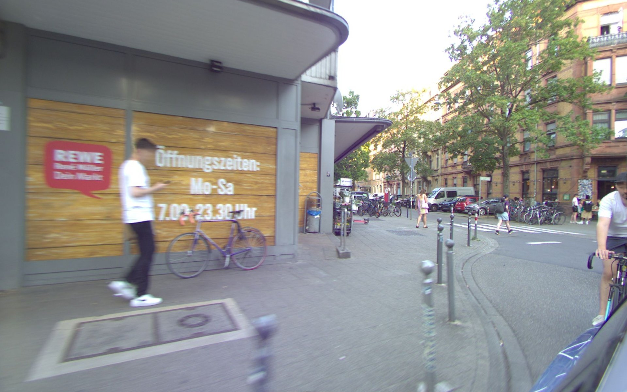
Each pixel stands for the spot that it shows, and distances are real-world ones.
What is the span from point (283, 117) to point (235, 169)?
4.30 feet

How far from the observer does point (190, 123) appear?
5.37m

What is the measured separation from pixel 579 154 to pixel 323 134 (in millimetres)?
24330

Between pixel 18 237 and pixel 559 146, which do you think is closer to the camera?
pixel 18 237

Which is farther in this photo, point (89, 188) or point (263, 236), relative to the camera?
point (263, 236)

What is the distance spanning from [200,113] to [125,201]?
84.9 inches

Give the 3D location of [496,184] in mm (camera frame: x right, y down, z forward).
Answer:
(19645, -779, 33986)

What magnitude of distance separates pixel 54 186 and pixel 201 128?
220cm

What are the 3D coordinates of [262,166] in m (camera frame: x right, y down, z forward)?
(-0.87, -0.46, 5.97)

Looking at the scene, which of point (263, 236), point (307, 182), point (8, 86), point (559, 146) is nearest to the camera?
point (8, 86)

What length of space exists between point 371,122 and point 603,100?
22433 millimetres

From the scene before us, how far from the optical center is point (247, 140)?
5807 mm

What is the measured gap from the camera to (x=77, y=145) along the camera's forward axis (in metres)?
4.66

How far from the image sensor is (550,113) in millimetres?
22070

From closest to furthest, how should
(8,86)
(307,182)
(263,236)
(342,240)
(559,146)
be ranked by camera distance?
(8,86), (263,236), (342,240), (307,182), (559,146)

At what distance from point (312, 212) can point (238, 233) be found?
157 inches

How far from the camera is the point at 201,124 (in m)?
5.45

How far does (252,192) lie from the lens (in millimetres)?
5864

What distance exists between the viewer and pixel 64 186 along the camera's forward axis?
15.1 feet

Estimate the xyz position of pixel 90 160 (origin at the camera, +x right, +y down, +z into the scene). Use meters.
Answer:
(-3.20, -0.44, 4.73)

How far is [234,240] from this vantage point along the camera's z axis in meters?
5.57

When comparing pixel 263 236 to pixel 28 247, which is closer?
pixel 28 247

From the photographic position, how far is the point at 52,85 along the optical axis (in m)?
4.49
